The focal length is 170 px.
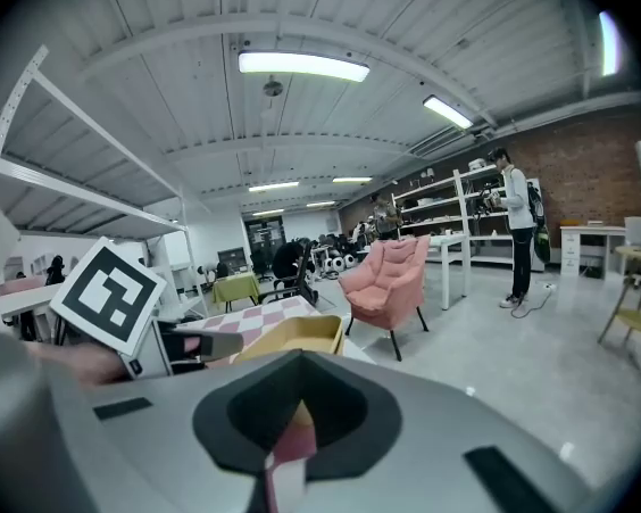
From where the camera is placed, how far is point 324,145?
3.014 m

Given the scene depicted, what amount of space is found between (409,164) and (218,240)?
612.7cm

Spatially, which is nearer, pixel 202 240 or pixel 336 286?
pixel 336 286

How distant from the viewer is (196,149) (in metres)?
2.176

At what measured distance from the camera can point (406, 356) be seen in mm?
1219

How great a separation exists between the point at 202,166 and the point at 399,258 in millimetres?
3815

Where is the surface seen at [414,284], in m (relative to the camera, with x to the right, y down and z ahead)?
(0.738, 0.213, 1.264)

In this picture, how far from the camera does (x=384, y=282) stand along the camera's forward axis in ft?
5.353

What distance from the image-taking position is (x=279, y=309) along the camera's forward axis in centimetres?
54.3

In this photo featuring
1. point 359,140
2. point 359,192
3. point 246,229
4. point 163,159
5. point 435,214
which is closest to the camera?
point 163,159

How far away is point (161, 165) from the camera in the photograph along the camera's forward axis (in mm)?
1939

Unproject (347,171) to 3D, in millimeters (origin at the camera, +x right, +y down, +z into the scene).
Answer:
(829, -2578, 4969)

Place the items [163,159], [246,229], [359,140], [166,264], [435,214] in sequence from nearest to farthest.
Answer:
[166,264] < [163,159] < [359,140] < [435,214] < [246,229]

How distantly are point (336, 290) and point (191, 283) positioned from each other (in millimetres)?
4511

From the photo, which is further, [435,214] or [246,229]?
[246,229]

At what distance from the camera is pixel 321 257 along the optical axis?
5.743 m

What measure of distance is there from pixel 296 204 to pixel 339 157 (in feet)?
7.231

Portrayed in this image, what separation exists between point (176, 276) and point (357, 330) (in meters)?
5.429

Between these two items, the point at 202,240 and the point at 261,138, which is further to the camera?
the point at 202,240

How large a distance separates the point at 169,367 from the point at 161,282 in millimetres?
67

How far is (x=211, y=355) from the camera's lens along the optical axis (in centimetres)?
13.7

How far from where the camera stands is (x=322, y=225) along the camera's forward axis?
6.163 m

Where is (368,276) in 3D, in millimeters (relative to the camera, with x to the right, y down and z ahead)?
(490, 203, 1711)
